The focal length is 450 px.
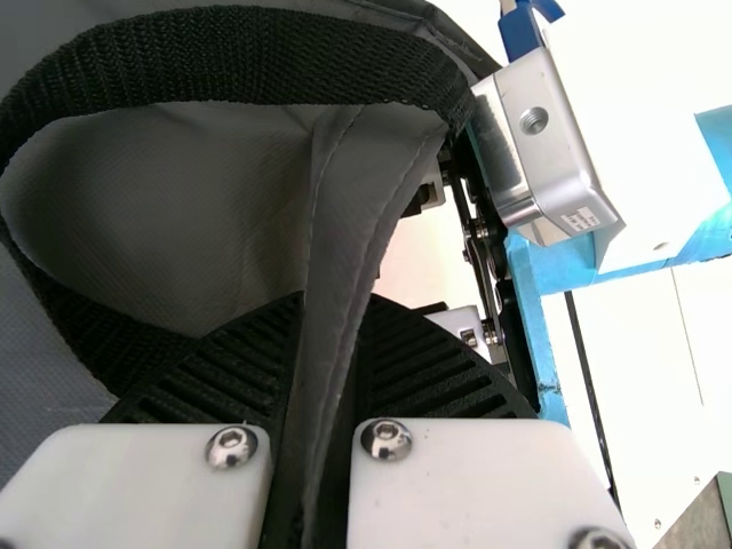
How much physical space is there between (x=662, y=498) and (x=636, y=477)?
7.4 centimetres

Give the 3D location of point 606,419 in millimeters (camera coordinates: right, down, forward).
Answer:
(307, 194, 565)

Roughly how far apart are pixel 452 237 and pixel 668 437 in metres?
0.488

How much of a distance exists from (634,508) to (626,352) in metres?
0.198

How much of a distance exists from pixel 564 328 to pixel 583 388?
0.079 metres

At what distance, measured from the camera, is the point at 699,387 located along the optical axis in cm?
72.1

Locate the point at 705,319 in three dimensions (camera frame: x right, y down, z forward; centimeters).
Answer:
(53.9, 8.3, 70.3)

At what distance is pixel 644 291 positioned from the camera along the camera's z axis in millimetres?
666

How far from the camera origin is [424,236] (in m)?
0.432

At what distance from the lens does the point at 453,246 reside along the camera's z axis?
0.450m

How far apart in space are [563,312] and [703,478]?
411 mm

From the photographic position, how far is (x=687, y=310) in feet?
2.359

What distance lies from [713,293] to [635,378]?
21.4cm

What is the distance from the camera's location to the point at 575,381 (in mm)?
541

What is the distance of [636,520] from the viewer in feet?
1.859

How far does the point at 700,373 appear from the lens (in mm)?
720

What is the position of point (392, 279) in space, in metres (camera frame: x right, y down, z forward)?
(0.024, 0.011, 0.405)

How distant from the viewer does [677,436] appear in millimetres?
657
